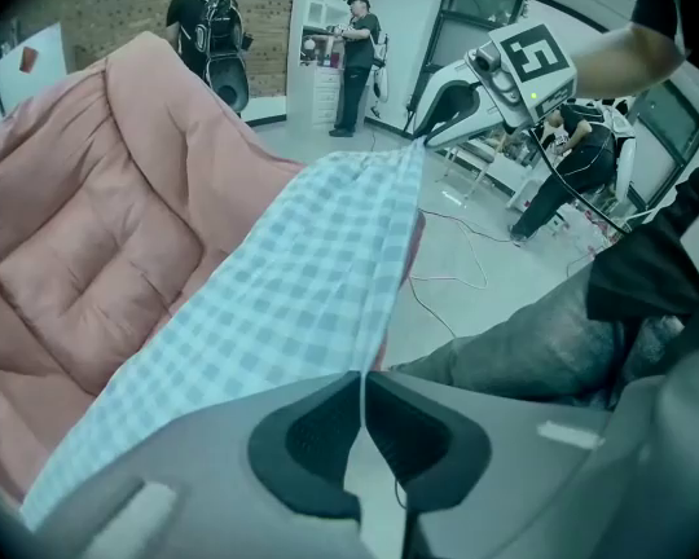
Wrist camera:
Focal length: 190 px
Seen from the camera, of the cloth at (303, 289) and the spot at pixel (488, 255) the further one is the spot at pixel (488, 255).
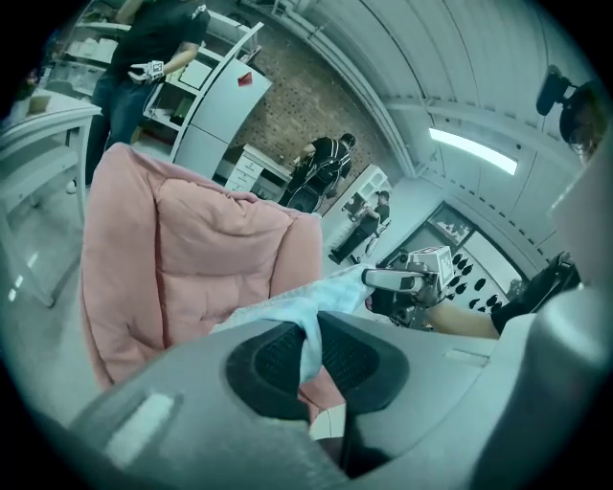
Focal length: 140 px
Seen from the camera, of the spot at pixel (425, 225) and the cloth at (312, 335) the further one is the spot at pixel (425, 225).
